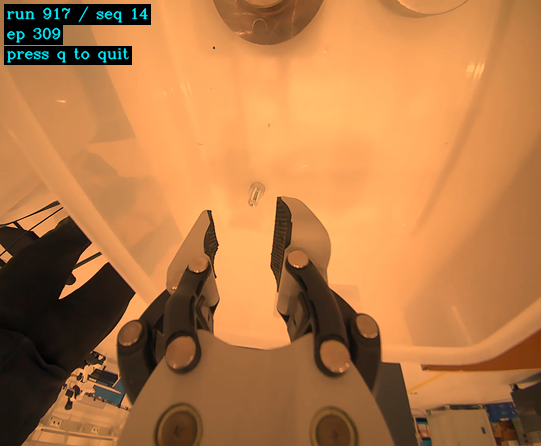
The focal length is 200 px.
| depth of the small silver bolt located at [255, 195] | 16 cm |
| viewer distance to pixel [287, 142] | 14 cm |
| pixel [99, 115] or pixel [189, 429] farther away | Pixel [99, 115] |
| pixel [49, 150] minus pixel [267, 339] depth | -7 cm |
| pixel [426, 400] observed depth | 336 cm |
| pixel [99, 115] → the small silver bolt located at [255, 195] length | 13 cm |
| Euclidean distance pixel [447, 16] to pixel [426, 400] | 576 cm |
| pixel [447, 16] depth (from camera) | 8 cm |
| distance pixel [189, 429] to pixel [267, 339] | 10 cm |
